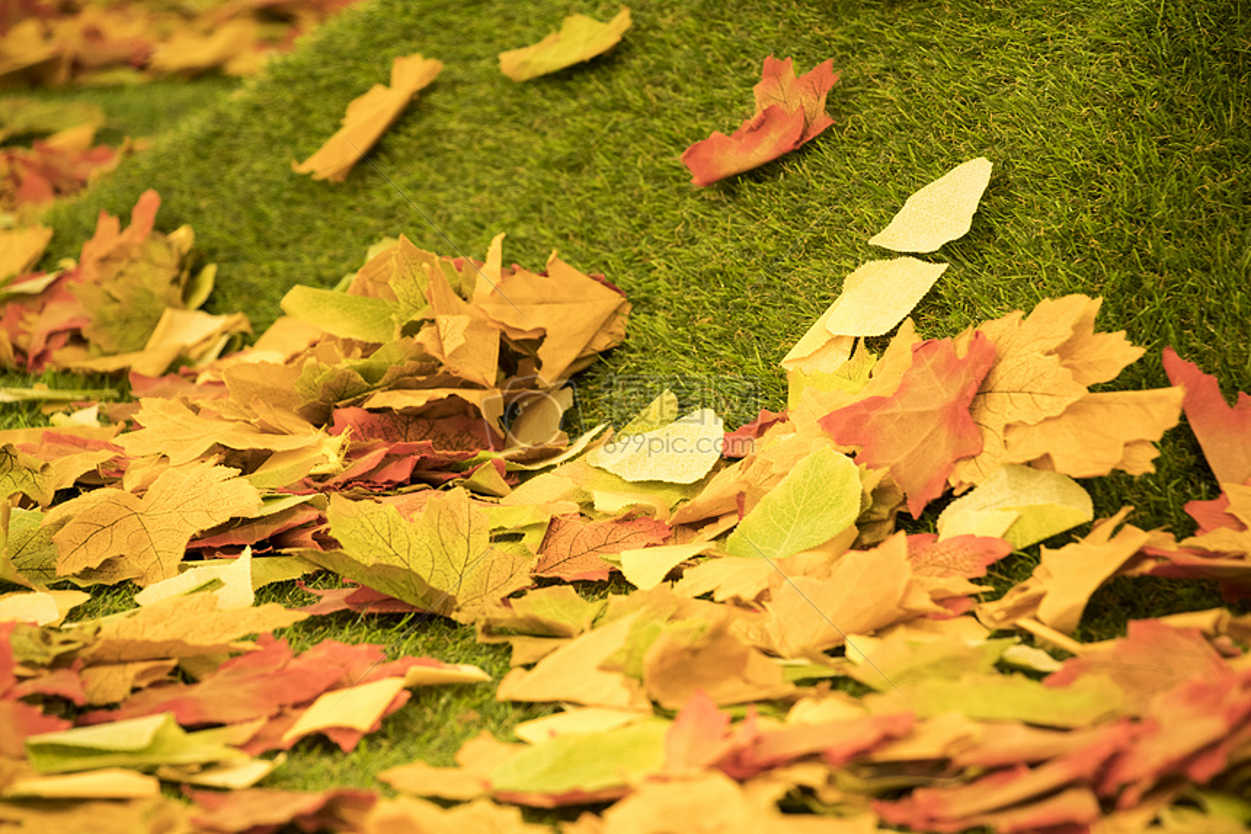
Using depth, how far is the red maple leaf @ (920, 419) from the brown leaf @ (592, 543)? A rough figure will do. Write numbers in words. fifteen centimetres
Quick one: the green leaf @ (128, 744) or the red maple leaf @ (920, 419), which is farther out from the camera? the red maple leaf
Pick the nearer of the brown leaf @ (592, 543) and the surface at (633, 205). the brown leaf @ (592, 543)
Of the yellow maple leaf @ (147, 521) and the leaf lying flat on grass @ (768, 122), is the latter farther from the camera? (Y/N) Y
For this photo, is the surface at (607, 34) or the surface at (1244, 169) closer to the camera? the surface at (1244, 169)
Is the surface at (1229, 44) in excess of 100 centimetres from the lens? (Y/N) N
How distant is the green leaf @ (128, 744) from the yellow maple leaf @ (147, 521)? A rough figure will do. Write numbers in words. fifteen centimetres
